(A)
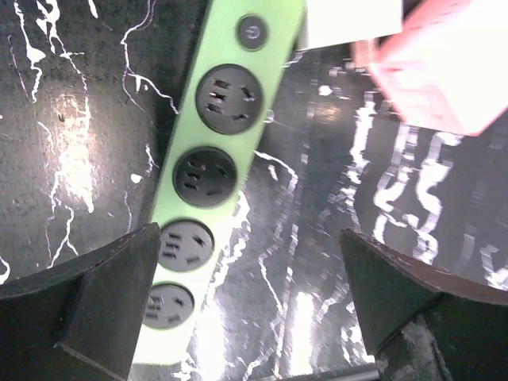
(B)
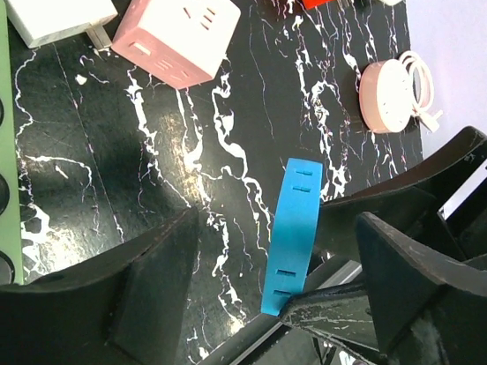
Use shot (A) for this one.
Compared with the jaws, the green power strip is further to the left in the image.
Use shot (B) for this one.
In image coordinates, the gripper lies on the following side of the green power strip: right.
